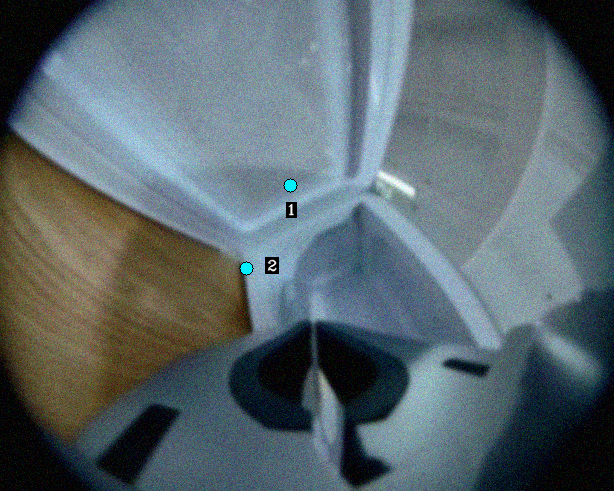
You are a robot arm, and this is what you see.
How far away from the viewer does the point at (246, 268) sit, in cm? 20.0 centimeters
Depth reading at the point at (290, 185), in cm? 14.7 centimeters
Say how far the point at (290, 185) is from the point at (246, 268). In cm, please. 13.1 centimeters
